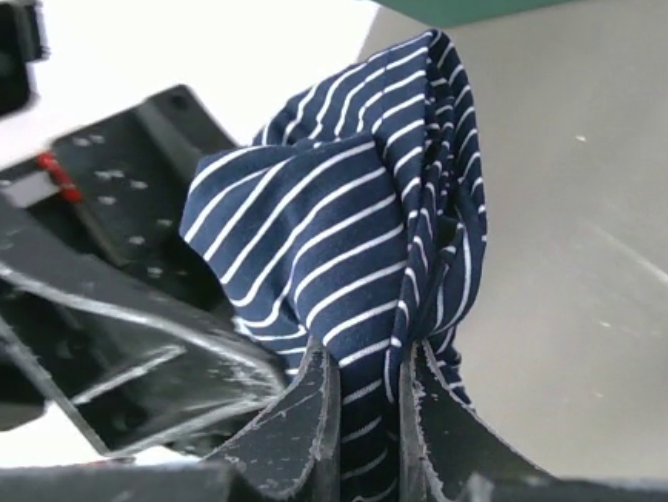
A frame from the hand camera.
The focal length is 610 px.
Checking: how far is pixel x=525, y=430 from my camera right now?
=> 36.2 cm
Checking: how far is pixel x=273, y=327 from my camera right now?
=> 14.7 cm
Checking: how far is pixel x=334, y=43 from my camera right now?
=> 70.5 cm
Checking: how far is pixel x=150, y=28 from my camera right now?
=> 63.3 cm
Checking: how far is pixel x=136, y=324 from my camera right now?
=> 18.3 cm
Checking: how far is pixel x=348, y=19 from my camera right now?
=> 69.6 cm
